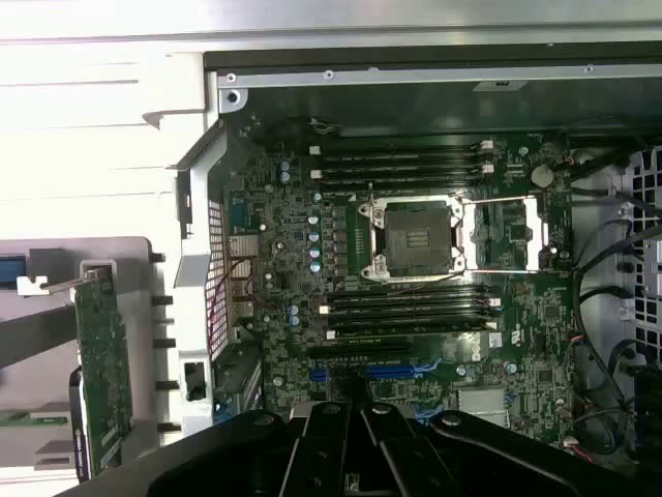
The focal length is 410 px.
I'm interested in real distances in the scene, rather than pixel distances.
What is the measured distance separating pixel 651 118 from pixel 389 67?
0.271 m

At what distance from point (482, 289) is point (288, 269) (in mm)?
172

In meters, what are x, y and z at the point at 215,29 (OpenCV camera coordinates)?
(-0.103, -0.202, 0.364)

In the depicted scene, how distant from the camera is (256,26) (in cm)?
36.5

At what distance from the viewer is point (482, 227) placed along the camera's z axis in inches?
14.11

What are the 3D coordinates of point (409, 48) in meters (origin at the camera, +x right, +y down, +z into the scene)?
(0.040, -0.104, 0.206)

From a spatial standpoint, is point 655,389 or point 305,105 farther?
point 655,389

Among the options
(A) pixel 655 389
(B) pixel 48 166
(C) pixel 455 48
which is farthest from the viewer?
(B) pixel 48 166

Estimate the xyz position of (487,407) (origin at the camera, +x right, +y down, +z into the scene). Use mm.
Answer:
(141, 137, 361)

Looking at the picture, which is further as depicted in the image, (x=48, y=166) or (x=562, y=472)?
(x=48, y=166)

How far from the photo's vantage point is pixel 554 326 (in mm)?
366

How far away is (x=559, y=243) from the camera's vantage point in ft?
1.188

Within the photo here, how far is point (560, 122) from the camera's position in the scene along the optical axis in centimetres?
33.5

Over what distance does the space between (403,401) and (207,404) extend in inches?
8.20

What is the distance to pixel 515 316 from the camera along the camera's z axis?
1.193ft

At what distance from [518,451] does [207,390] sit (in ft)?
0.534

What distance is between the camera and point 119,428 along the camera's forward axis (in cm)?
33.3

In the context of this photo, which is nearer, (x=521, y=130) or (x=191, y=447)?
(x=191, y=447)

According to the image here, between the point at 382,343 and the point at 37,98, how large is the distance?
380 mm

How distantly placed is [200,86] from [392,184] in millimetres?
195

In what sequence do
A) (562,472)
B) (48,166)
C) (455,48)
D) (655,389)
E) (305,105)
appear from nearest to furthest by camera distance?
1. (562,472)
2. (455,48)
3. (305,105)
4. (655,389)
5. (48,166)

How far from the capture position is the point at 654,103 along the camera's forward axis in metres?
0.286

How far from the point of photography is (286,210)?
1.159 ft
